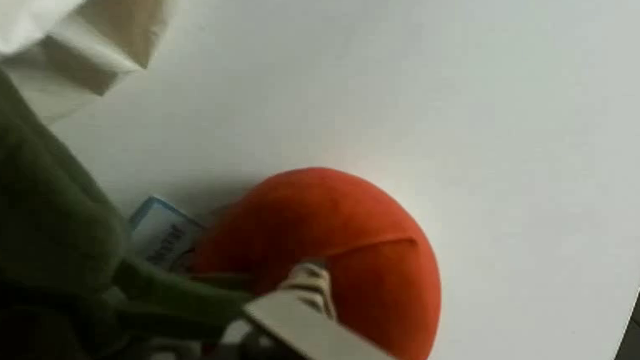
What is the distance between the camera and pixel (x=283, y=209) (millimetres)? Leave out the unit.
190
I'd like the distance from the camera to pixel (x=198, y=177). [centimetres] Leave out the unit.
21.4
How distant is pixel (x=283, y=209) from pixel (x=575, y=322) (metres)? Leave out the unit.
0.168
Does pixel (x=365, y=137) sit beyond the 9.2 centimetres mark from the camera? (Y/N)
Y
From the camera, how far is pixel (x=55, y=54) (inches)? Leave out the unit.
7.1
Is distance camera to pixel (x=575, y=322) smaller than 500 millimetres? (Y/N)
Y
